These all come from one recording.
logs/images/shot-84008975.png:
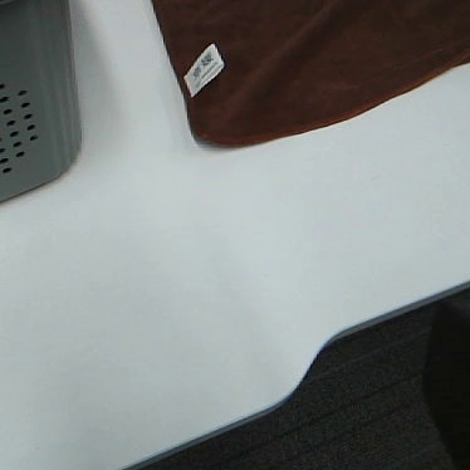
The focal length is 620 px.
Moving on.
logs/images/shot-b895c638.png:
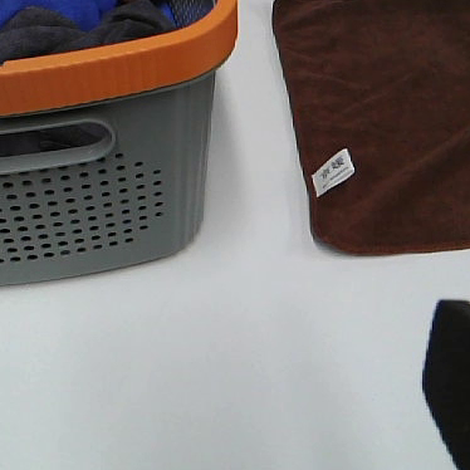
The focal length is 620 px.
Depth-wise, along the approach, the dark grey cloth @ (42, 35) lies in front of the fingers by 36.8 centimeters.
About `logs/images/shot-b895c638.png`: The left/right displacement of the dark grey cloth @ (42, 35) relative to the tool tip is 10.3 centimeters to the left.
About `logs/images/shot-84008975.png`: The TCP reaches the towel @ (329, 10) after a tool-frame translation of 12.3 centimeters to the right, 2.3 centimeters up and 42.9 centimeters forward.
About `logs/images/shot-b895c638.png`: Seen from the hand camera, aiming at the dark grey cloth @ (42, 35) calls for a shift up.
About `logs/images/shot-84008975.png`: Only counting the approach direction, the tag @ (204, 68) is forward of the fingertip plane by 36.1 centimeters.
